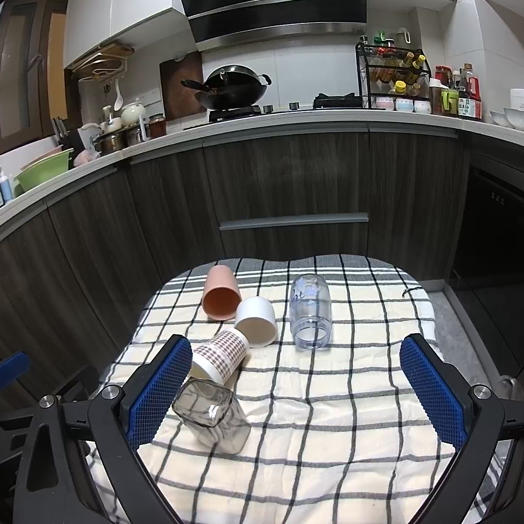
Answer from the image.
Would an on-camera flash light the white cup at pixel 256,321 more strongly than the dishwasher?
A) no
B) yes
B)
Suppose the dishwasher leans over sideways onto the checked paper cup at pixel 219,353. Which side of the dishwasher should be propped, right or left, camera's view?
A) left
B) right
A)
If the image's left-right axis were reversed, which side of the dishwasher would the checked paper cup at pixel 219,353 be on: left or right?
A) right
B) left
A)
Counting pixel rows from the top of the image, which of the checked paper cup at pixel 219,353 or the dishwasher has the higher row index?
A) the dishwasher
B) the checked paper cup
B)
